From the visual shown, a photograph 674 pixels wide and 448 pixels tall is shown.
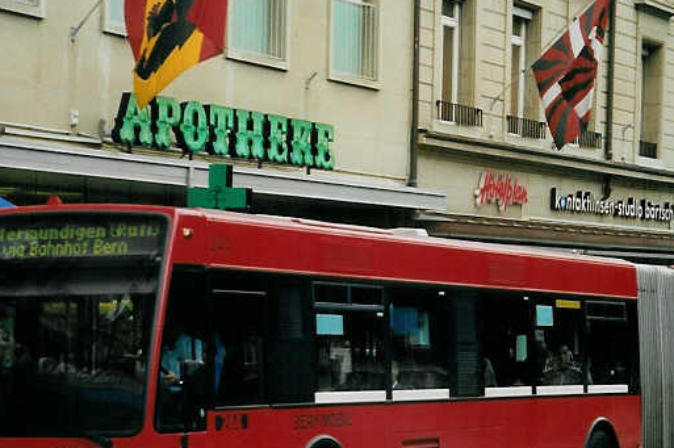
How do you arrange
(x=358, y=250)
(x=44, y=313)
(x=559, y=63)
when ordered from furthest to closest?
1. (x=559, y=63)
2. (x=358, y=250)
3. (x=44, y=313)

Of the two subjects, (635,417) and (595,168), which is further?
(595,168)

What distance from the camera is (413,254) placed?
15.0 meters

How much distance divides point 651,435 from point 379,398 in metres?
6.15

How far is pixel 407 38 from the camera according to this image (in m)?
26.4

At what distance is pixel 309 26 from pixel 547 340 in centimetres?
810

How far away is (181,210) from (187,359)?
104cm

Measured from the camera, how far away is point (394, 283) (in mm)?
14601

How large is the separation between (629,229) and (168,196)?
14945mm

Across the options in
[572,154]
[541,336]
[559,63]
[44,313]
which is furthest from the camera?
[572,154]

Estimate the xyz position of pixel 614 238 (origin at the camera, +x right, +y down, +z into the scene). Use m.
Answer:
(5.33, 0.28, 32.72)

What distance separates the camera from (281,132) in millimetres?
22878

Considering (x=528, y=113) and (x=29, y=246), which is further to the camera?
(x=528, y=113)

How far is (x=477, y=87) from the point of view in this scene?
28408mm

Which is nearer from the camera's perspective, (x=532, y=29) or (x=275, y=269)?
(x=275, y=269)

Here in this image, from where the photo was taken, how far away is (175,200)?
70.7 ft

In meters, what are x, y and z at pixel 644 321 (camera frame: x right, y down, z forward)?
(3.51, 1.11, 19.39)

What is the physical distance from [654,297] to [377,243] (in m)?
6.36

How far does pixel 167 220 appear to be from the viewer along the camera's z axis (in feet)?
39.1

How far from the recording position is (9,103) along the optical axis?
733 inches

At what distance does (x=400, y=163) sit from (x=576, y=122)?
2.97 metres

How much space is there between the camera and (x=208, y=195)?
16205 mm

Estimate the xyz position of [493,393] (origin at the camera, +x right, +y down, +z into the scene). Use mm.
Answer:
(1476, 1601, 16072)
